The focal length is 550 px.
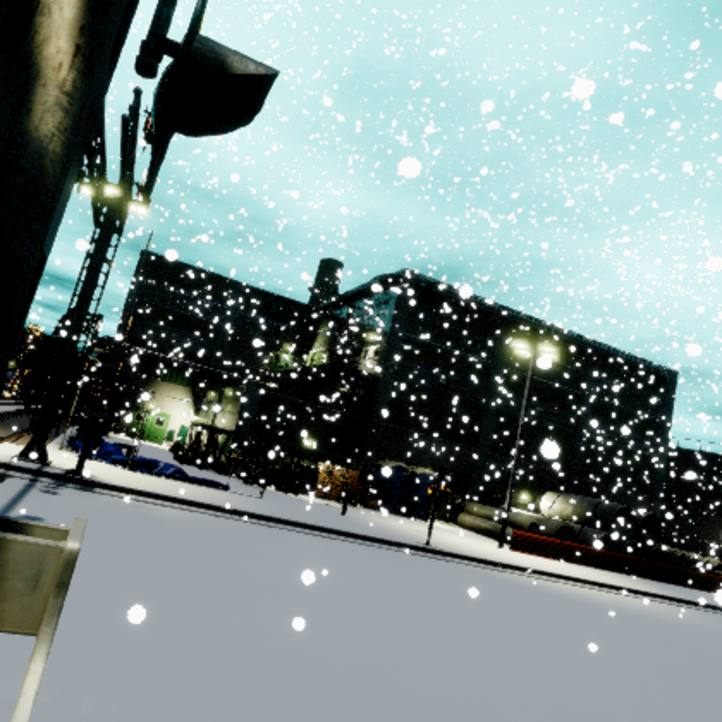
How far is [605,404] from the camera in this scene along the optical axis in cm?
4231

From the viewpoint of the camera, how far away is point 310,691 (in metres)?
6.13

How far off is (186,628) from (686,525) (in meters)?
66.8

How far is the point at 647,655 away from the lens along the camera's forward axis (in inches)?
502

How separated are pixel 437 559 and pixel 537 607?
4.69m

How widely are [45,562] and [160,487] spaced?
695 inches

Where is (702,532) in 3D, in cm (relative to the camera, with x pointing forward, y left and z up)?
(6054, -3495, -1776)

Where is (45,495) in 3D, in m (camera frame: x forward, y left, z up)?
(12.74, 7.68, -3.29)

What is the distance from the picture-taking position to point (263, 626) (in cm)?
781

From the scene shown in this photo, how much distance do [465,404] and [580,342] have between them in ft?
31.0

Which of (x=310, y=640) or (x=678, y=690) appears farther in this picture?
(x=678, y=690)

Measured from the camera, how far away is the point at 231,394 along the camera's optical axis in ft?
113

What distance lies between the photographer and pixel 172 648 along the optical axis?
20.4 feet

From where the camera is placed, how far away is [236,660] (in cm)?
637

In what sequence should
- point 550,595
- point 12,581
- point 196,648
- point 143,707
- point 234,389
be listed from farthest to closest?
point 234,389
point 550,595
point 196,648
point 143,707
point 12,581

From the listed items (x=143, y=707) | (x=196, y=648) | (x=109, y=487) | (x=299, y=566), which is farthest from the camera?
(x=109, y=487)

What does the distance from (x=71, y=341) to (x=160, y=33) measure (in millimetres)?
16741

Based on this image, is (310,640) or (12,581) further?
(310,640)

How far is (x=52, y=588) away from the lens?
1.22m

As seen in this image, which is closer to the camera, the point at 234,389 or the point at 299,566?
the point at 299,566

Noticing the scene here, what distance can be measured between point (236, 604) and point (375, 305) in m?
31.3

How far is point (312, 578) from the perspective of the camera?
4614mm

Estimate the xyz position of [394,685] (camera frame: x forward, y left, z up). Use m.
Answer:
(7.00, -0.38, -4.07)
